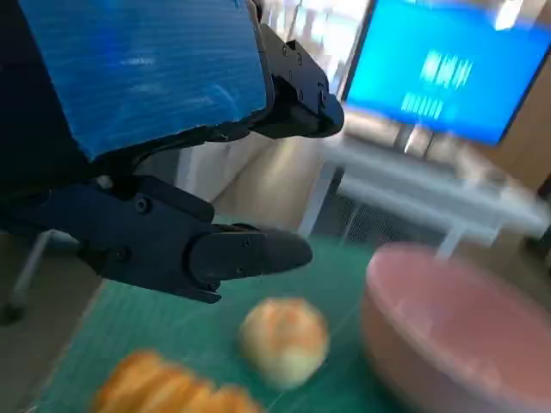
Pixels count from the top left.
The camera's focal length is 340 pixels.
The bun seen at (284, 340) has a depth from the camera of 0.286 m.
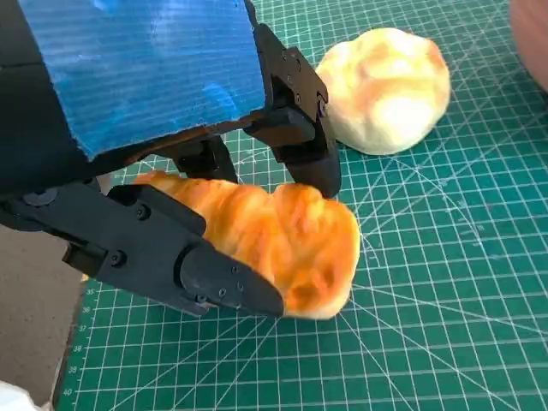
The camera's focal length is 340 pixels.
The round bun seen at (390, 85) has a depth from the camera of 0.175 m.
